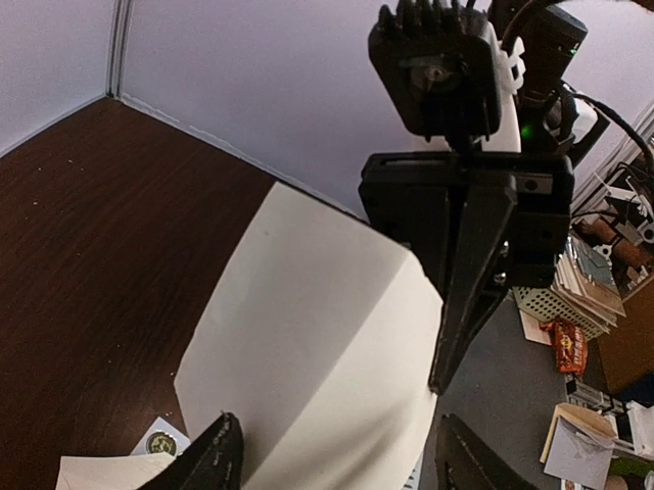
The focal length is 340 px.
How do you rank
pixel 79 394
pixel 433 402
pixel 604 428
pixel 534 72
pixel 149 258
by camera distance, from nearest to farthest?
pixel 433 402
pixel 534 72
pixel 79 394
pixel 149 258
pixel 604 428

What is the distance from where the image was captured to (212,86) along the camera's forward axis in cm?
61.5

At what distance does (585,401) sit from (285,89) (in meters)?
0.894

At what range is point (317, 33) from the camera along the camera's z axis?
51.0cm

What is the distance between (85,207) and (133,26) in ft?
1.480

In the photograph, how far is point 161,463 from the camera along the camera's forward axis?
0.852 feet

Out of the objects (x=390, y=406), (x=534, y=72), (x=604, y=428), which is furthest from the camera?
(x=604, y=428)

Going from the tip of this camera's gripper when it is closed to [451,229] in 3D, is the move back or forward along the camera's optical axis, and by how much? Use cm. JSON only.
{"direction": "forward", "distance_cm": 4.1}

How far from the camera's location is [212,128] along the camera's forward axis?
67.8 cm

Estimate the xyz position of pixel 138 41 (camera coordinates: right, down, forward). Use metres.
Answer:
(-0.434, -0.470, 0.571)

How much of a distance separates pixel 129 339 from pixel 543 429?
680mm

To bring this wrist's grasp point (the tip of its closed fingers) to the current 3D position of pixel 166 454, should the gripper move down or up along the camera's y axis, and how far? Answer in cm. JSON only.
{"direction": "down", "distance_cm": 13.8}

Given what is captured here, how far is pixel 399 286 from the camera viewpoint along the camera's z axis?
0.087 metres

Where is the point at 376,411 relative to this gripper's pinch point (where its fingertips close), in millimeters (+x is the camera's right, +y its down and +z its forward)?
(11, -7, 0)

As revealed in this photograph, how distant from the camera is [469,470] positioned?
0.066 m

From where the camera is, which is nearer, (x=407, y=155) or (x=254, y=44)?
(x=407, y=155)

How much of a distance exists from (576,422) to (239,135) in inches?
34.57

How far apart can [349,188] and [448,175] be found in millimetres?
569

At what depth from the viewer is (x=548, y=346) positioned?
65.7 cm

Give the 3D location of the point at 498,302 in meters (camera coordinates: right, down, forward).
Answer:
(0.078, 0.023, 0.153)

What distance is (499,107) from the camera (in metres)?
0.097

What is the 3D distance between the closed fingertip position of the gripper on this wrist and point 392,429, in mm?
18

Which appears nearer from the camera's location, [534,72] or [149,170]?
[534,72]

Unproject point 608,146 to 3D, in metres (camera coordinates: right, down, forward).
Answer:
(0.497, -0.198, 0.470)

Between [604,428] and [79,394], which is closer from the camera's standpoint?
[79,394]

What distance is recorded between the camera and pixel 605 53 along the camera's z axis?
38.3 centimetres

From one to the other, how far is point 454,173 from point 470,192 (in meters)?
0.016
